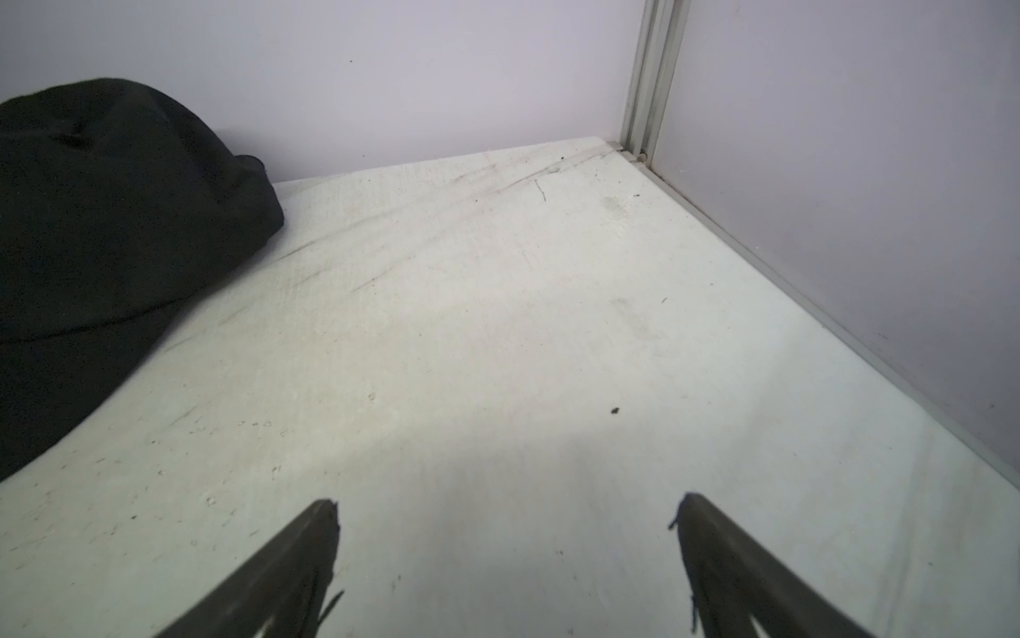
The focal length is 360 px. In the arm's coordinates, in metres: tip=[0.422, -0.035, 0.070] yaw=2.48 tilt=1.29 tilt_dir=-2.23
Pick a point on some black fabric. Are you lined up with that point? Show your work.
Black fabric: at (136, 213)
Where the gripper would land if it went straight down: (508, 578)
Gap right in the picture ≈ -0.208 m
Gap up in the picture ≈ 0.145 m
Picture right, in the arm's axes = (cos(yaw), sin(yaw)) = (cos(2.48), sin(2.48)) = (-0.789, 0.614)
Picture up, in the arm's axes = (-sin(yaw), cos(yaw)) = (-0.614, -0.789)
Move = gap right × picture right + gap up × picture up = -0.208 × (-0.789, 0.614) + 0.145 × (-0.614, -0.789) = (0.075, -0.242) m
Target = tip + move = (0.422, -0.035) + (0.075, -0.242) = (0.497, -0.277) m
Length of the move = √(0.075² + (-0.242)²) = 0.253 m
Lined up (within 0.02 m)? 0.253 ≥ 0.02, so no
